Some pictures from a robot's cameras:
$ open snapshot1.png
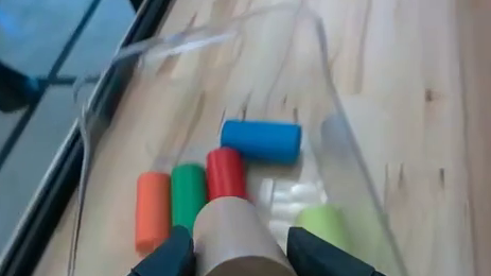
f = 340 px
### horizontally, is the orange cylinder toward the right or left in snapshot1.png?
left

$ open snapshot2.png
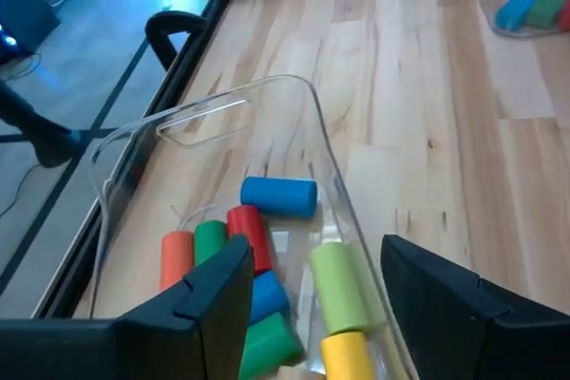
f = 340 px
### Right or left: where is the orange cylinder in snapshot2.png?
left

